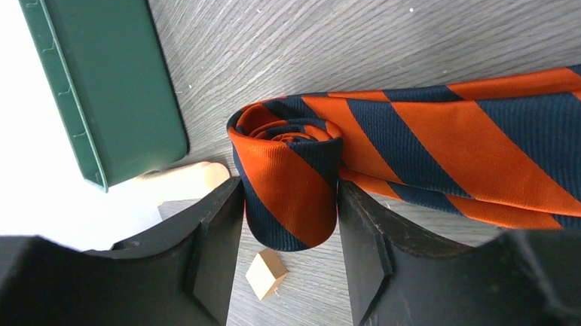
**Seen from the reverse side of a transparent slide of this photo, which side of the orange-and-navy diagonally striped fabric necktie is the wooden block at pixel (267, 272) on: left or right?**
Right

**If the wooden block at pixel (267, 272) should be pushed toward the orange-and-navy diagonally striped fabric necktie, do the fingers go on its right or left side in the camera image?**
Left

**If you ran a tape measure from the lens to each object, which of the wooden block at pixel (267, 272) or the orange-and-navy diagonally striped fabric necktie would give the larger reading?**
The wooden block

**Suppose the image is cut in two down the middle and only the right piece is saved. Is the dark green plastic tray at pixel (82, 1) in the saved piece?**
No

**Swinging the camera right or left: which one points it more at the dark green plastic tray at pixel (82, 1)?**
Left

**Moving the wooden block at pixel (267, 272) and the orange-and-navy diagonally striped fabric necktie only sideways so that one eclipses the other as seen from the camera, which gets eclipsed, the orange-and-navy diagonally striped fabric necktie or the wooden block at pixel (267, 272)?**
The wooden block

